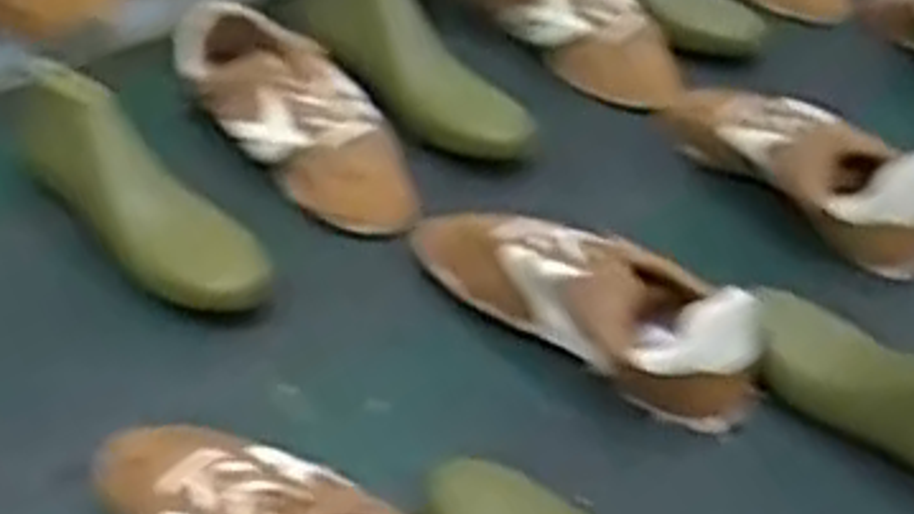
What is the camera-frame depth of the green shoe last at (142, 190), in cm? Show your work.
Edge pixels: (29, 67), (264, 303)
Actual size parallel to the image plane ≈ 22.6 cm
Size in pixels = sqrt((264 - 29)^2 + (303 - 67)^2) = 333 px
Focal length ≈ 1450 px
Depth = focal length * actual size / size in pixels = 1450 * 22.6 / 333 = 98.4 cm
